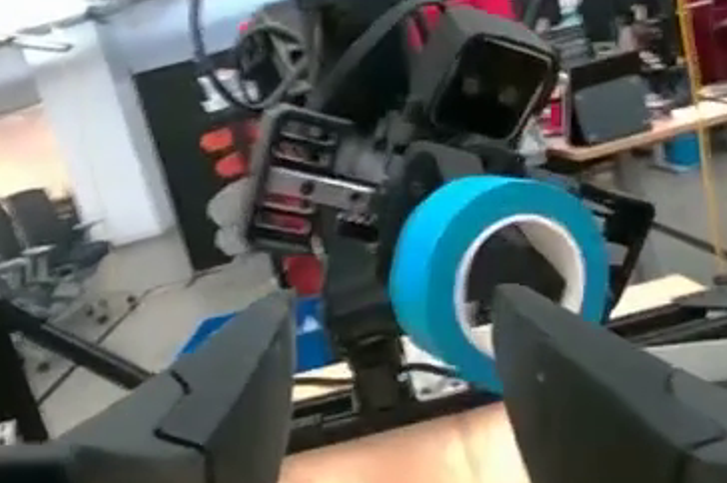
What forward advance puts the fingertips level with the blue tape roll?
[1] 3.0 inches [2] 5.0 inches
[1] 3.0 inches
